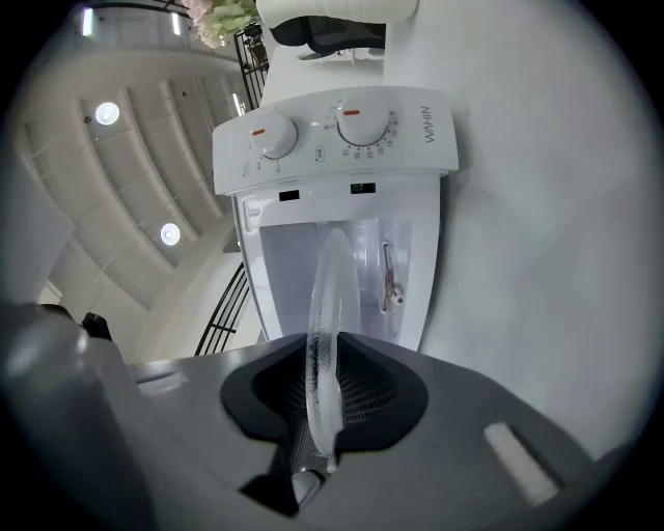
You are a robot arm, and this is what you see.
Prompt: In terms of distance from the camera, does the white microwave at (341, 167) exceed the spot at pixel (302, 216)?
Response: no

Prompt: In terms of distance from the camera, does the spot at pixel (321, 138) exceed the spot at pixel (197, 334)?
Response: no

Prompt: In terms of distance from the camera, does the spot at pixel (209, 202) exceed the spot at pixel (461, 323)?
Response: yes

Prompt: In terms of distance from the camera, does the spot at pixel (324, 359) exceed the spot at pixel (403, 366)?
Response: yes

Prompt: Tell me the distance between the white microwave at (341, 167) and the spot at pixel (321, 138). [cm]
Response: 3.1

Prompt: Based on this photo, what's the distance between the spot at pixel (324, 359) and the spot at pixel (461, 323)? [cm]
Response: 15.2

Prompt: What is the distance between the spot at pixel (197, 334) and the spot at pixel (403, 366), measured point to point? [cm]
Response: 402.5

